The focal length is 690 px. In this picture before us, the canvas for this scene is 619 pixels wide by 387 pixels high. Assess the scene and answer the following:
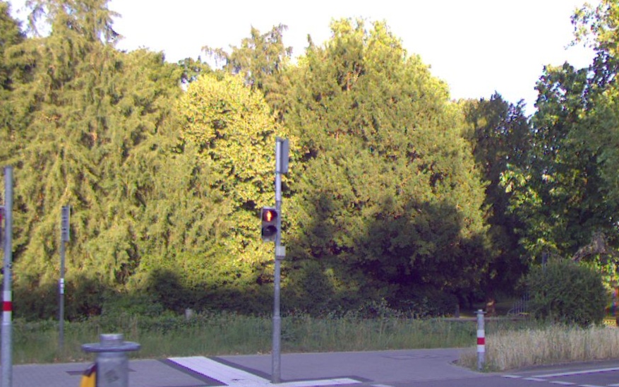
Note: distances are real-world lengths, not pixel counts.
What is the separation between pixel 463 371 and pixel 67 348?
346 inches

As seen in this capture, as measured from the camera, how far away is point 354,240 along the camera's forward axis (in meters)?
34.9

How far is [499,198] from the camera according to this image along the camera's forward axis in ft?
173

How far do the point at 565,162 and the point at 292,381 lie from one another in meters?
35.2

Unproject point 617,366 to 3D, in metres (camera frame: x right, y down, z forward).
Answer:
(6.24, 3.34, 13.54)

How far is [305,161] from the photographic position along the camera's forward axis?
128ft

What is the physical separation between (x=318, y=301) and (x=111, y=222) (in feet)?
34.3

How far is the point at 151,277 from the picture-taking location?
30.3m

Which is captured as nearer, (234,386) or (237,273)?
(234,386)

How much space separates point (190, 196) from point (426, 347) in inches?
634

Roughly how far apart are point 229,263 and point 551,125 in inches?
966

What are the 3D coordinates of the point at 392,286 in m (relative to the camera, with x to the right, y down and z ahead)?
(4.74, 5.10, 39.24)

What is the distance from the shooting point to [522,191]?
153ft

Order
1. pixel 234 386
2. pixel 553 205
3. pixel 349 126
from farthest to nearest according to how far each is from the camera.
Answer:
pixel 553 205 > pixel 349 126 > pixel 234 386

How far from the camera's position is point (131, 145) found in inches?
1280

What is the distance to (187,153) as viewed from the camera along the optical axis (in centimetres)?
3148

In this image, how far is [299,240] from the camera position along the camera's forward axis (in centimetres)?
3635

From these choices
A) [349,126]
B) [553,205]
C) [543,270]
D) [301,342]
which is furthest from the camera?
[553,205]

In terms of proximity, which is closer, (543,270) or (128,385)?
(128,385)

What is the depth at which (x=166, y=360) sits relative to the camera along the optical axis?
1462 cm

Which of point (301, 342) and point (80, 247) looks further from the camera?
point (80, 247)

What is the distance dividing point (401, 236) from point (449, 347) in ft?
53.7

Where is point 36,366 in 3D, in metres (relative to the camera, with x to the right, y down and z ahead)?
(-5.25, 3.21, 13.40)
